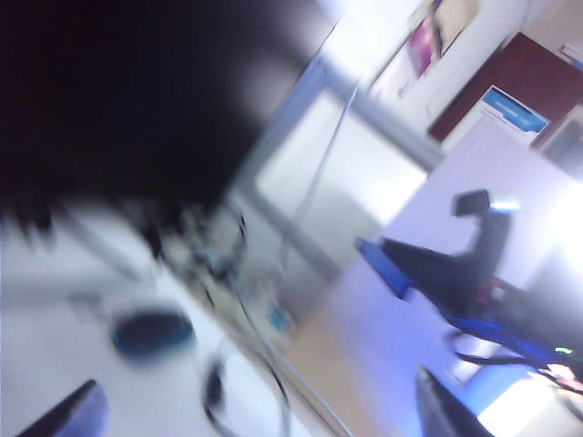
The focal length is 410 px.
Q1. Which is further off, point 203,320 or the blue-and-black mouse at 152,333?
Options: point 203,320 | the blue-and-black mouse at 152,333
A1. point 203,320

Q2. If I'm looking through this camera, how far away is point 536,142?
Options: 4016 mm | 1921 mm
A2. 1921 mm

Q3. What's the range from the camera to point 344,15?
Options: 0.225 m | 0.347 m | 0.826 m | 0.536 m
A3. 0.826 m

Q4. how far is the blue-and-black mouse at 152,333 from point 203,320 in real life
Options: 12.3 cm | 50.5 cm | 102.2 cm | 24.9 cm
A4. 12.3 cm

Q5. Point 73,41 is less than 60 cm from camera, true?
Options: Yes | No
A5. Yes

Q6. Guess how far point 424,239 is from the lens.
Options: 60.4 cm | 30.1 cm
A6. 60.4 cm

